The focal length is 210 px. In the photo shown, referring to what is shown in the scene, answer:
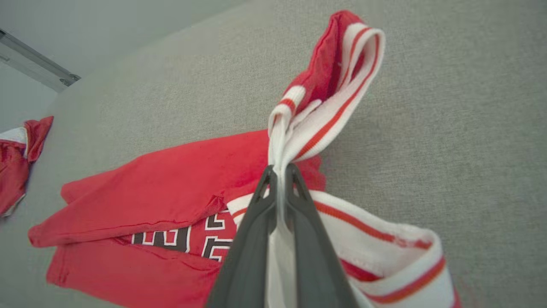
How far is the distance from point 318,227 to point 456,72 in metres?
0.196

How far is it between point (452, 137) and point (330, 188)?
9.9 centimetres

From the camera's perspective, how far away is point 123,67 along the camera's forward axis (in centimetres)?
41.0

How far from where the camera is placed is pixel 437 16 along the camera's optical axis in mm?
200

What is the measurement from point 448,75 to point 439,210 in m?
0.114

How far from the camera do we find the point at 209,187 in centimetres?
20.5

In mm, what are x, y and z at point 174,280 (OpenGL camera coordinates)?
(-89, -115, -187)

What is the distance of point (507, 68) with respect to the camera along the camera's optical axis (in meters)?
0.160

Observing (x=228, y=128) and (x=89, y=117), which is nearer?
(x=228, y=128)

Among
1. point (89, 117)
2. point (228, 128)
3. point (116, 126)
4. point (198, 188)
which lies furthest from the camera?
point (89, 117)

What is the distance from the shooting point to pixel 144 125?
0.294 metres

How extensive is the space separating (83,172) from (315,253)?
0.393m

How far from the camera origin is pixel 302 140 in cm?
10.8

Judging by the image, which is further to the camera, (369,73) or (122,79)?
(122,79)

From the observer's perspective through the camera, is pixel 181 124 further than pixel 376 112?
Yes

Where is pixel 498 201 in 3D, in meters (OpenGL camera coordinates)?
(0.150, -0.032, -0.134)

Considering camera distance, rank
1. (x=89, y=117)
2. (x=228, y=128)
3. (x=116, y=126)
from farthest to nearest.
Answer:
(x=89, y=117) → (x=116, y=126) → (x=228, y=128)

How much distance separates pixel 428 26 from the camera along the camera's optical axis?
0.198 meters

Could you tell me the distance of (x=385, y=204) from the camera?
157 mm

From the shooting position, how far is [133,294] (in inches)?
7.95

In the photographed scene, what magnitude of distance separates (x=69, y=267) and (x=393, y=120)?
0.398 meters

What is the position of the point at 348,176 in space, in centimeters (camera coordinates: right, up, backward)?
(6.1, -1.9, -17.2)

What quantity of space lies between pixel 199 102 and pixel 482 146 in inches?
10.97
